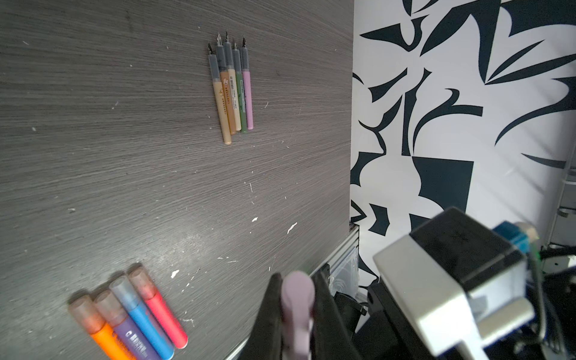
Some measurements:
How far ahead of the fingertips is the brown pen at column 225, row 76, measured along the gripper's pointing direction? A rough figure will do. Say it as you would aloud. Answer: Ten inches
How far should the hand move laterally to line up with the pale pink pen cap at column 139, row 276? A rough figure will do. Say it as you would aloud. Answer: Left: seven inches
In gripper terms, how much left/right and up/down until the tool tip points at the brown pen at column 225, row 76? A rough figure will do. Say it as you would aloud. Answer: Left: four inches, then up: three inches
